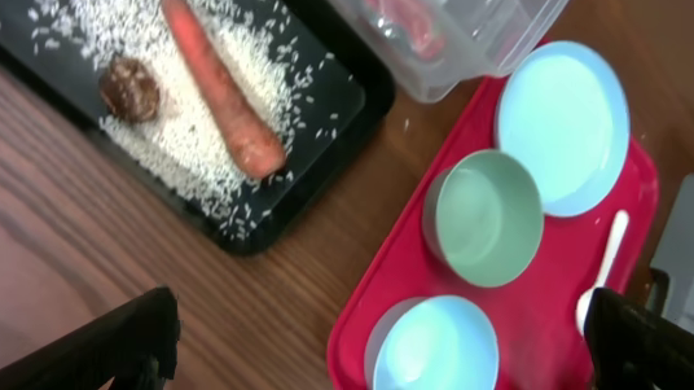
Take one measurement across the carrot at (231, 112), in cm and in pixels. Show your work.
True size ≈ 13.6 cm
Edges: (162, 9), (272, 173)
Size in the image = √((272 - 162)² + (173 - 9)²) = 197 px
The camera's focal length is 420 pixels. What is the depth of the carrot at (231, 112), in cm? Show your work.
Distance = focal length · true size / size in the image = 420 · 13.6 / 197 = 29.0 cm
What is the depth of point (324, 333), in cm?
34.4
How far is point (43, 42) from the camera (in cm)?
27.1
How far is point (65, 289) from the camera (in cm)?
27.1
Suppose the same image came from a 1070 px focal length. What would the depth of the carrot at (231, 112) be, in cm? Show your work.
Distance = focal length · true size / size in the image = 1070 · 13.6 / 197 = 73.9 cm
